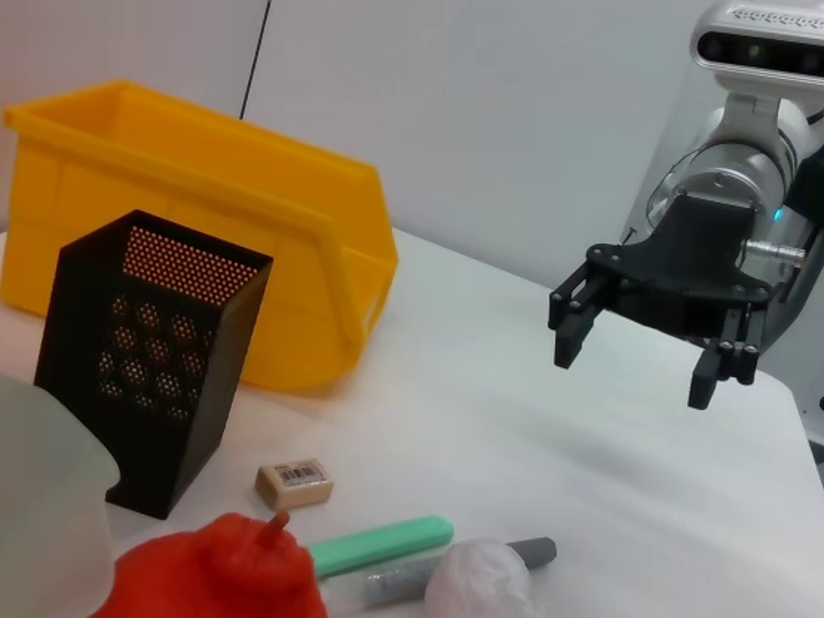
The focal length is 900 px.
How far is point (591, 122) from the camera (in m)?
0.853
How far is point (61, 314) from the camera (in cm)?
38.2
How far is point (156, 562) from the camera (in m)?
0.309
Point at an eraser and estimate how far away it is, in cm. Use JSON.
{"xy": [293, 483], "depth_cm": 44.1}
